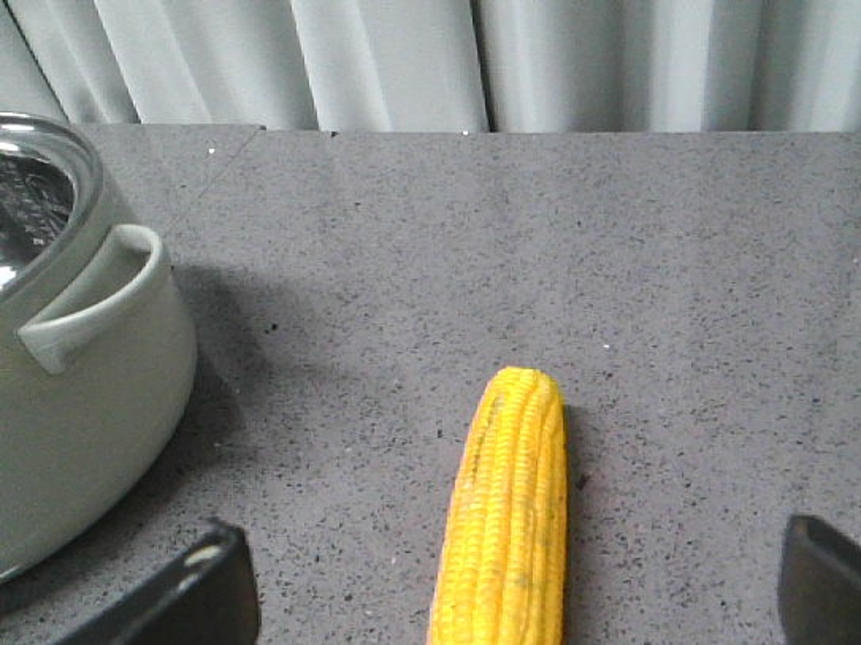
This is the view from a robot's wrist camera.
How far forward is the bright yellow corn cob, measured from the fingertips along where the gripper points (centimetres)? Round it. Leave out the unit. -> 13
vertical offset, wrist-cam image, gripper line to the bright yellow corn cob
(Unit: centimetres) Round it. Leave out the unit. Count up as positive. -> -11
